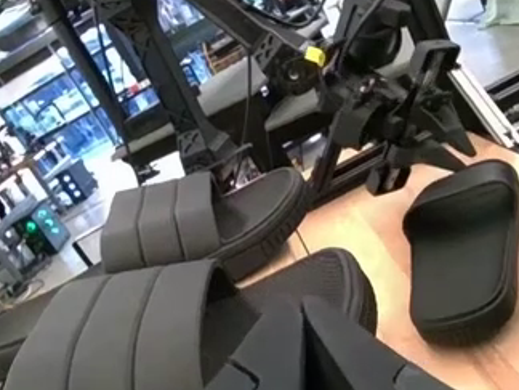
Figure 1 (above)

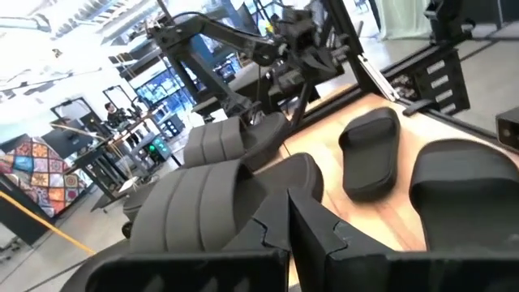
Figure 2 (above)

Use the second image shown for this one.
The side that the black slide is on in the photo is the right.
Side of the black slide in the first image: right.
